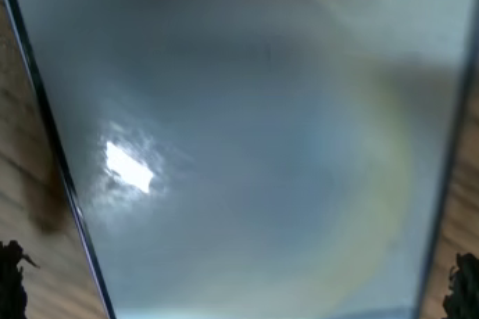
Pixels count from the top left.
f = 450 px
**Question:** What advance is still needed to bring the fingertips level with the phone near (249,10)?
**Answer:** Looks like 1.0 centimetres.

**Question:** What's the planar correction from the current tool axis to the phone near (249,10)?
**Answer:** It's 0.2 centimetres right and 5.5 centimetres up.

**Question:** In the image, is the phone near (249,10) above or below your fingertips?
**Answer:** The phone near (249,10) appears above the fingertips in the image.

